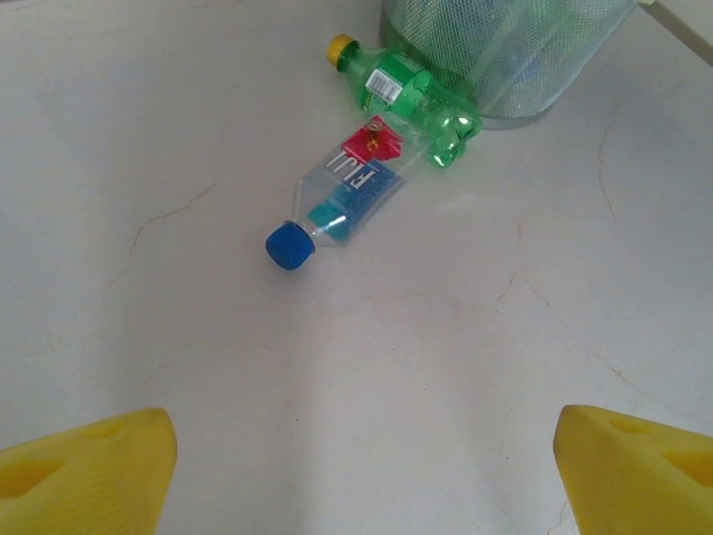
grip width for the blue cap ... 3.1 cm
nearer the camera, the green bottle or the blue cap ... the blue cap
